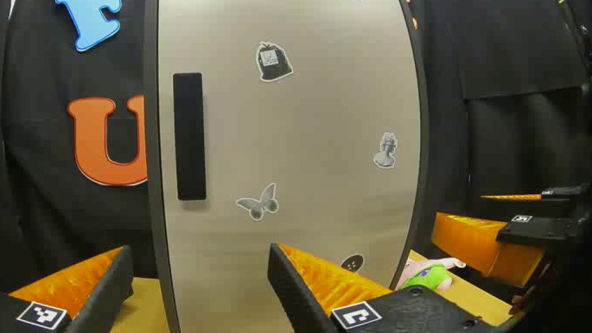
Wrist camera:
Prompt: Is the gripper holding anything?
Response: No, the gripper doesn't appear to be holding anything.

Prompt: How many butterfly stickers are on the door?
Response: Just one

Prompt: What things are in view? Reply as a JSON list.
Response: ["beige door", "black handle", "butterfly sticker", "bust sticker", "bag-shaped sticker", "button-like sticker", "orange letter U", "blue letter", "black curtain", "orange and black gripper fingers", "pink and green soft toy"]

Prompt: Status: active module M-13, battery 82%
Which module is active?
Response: The active module is M-13.

Prompt: Please tell me the depth of pixel (423, 78) as seen from the camera.
Response: 0.368 m

Prompt: Need to know how much deeper pixel (42, 101) is than the tall beige cabinet near (287, 143).
Response: 0.217 m

